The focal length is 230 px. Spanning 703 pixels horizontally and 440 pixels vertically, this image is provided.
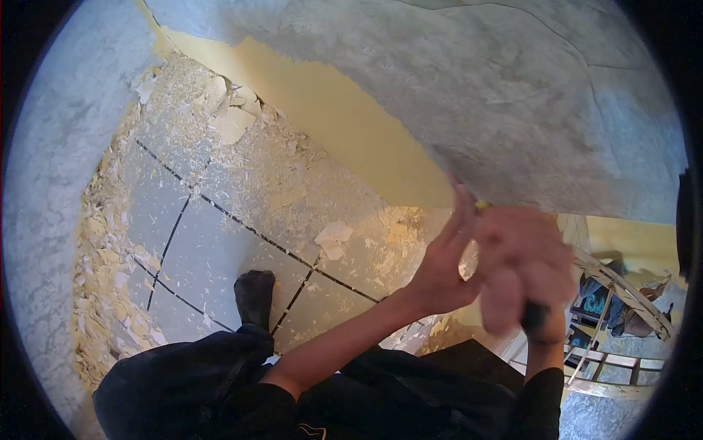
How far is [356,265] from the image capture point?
22.40 inches

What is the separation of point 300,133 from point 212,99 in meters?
0.250

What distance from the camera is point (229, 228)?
18.80 inches

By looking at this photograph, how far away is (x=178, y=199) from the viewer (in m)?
0.437

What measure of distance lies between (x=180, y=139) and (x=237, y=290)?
408mm

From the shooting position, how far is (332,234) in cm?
54.5

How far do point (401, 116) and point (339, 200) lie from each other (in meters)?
0.337

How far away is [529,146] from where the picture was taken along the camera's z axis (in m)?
0.131

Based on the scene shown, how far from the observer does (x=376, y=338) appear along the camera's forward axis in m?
0.273

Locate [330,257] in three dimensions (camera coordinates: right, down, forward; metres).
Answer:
(-0.045, 0.078, 0.550)

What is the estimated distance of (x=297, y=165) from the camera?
50.4 cm

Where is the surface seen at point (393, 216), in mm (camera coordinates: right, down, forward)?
(117, -23, 581)

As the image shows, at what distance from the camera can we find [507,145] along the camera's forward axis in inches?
5.90

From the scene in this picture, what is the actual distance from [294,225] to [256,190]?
0.123m

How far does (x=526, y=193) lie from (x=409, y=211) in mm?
412

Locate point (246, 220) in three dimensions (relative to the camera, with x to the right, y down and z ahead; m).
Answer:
(-0.239, -0.010, 0.489)

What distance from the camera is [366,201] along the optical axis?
21.85 inches

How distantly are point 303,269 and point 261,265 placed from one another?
10.2cm
